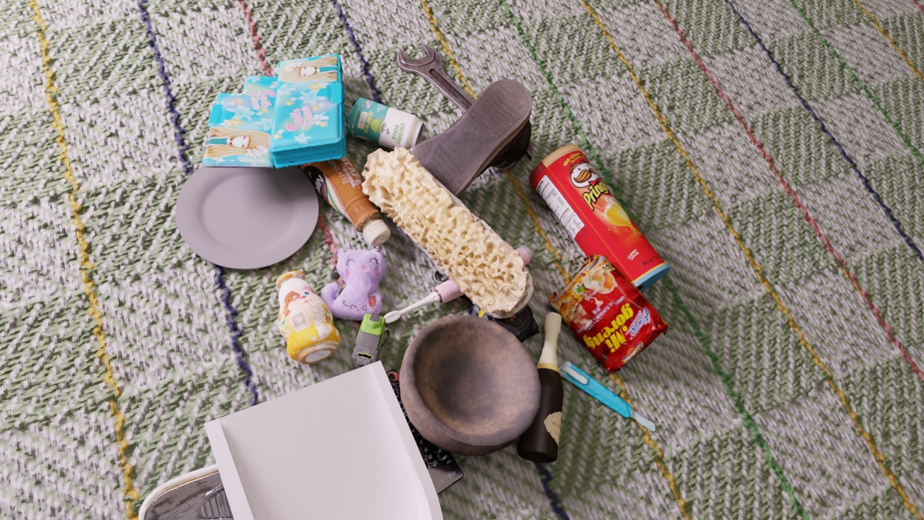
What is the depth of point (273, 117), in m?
0.877
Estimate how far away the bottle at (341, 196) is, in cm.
87.5
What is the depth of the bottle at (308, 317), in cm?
78.4
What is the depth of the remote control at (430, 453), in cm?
76.4
